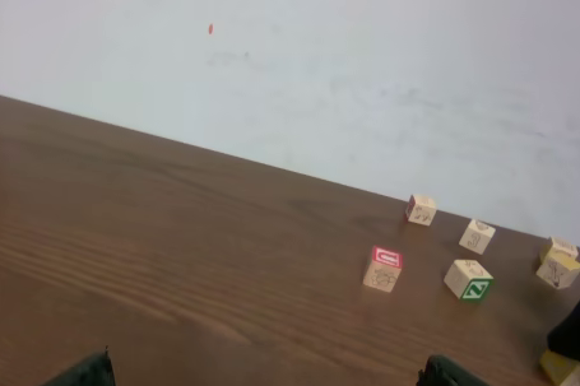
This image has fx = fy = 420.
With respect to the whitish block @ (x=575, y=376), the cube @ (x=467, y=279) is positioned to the left in the frame.
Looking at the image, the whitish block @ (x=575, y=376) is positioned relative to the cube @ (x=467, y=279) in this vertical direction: down.
